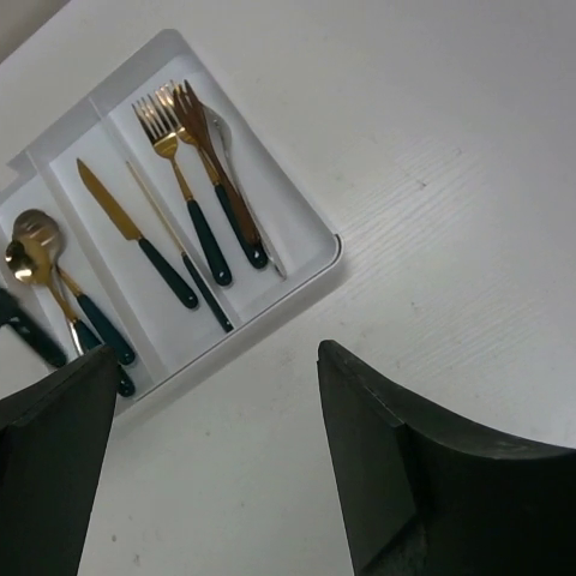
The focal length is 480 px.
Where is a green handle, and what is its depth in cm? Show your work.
Position in the image: (220, 269)
Opposite edges: (190, 199), (226, 285)
Size in the image = √((226 - 190)² + (285 - 199)²) = 93 px
True size ≈ 8.3 cm
Depth = focal length · true size / size in the image = 480 · 8.3 / 93 = 42.8 cm
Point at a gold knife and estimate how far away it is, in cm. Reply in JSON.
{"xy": [126, 227], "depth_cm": 43.7}
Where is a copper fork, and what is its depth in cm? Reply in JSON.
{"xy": [157, 119], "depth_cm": 43.8}
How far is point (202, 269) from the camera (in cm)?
41.3
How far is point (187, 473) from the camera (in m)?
0.401
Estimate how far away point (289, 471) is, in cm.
37.7
